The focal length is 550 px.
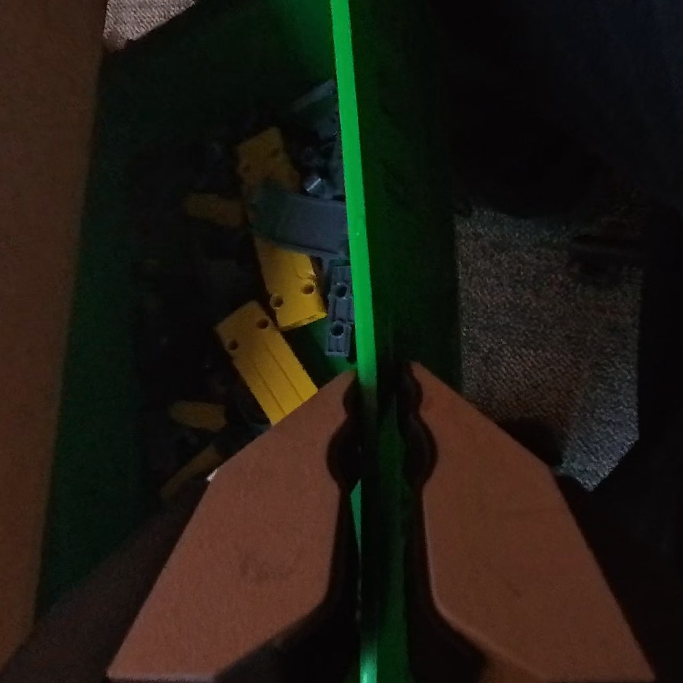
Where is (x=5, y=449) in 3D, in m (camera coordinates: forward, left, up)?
(0.138, 0.080, -0.028)

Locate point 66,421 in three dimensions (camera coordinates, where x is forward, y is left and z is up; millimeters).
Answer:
(209, 99, -31)

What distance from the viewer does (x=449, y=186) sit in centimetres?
20.0

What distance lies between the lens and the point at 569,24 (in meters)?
0.19

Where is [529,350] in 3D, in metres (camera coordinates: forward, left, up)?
(0.715, -0.252, -0.016)

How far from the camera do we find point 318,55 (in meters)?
0.23

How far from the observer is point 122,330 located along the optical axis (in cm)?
23.8

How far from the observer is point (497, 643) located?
0.06m

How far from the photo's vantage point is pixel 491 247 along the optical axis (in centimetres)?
75.2

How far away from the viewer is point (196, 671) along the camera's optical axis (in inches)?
2.40

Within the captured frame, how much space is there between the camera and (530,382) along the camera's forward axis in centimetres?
70.8

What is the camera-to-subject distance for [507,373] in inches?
28.45
